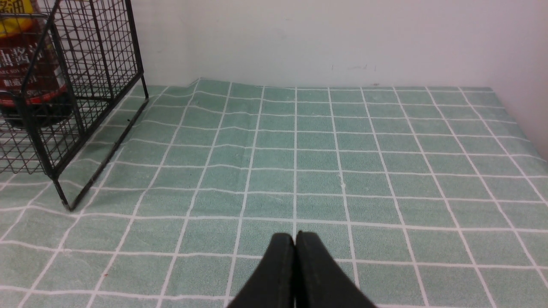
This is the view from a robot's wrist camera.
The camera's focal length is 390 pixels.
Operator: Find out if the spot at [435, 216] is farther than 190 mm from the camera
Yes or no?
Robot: yes
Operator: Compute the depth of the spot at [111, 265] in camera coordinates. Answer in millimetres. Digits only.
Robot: 311
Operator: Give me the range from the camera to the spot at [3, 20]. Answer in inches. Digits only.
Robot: 13.1
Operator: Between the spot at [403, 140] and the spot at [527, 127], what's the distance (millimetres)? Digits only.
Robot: 293
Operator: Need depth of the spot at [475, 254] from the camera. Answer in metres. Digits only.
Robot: 0.328
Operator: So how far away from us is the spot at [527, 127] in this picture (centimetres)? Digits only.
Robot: 62.2
